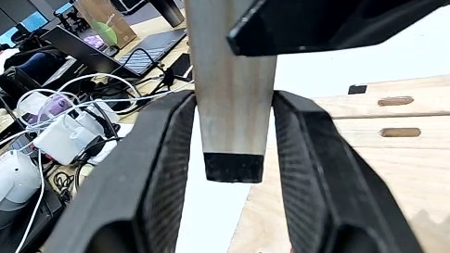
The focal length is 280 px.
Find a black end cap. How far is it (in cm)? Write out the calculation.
Position in the image: (225, 168)
Opposite edges: (205, 167), (262, 168)
Apparent size = sqrt((262 - 205)**2 + (168 - 167)**2) = 57 px
Physical size ~ 2.5 cm
Depth = focal length * physical size / apparent size = 280 * 2.5 / 57 = 12.3 cm
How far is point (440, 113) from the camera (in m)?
0.236
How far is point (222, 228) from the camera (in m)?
0.299
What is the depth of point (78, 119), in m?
0.570
